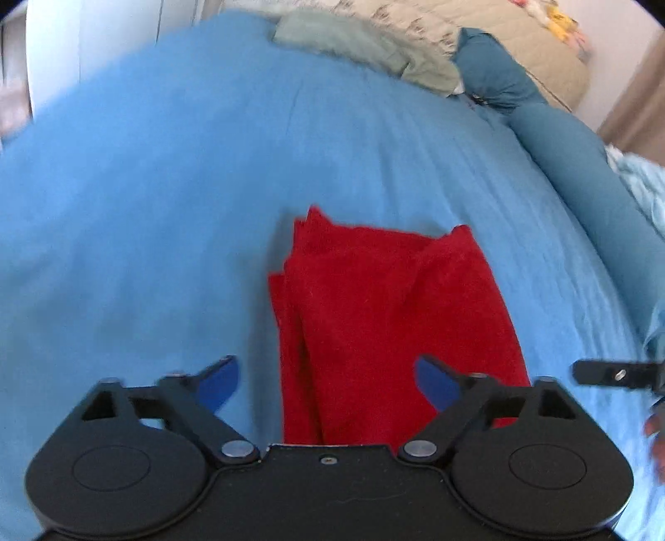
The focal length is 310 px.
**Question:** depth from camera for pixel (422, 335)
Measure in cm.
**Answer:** 23.2

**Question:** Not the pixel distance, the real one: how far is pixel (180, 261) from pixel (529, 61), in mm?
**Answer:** 1642

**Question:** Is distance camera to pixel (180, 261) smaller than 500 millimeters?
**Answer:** yes

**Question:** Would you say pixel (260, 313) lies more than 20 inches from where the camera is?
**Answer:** no

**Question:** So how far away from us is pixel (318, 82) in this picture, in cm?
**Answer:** 52.6

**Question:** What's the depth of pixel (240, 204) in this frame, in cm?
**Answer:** 27.1

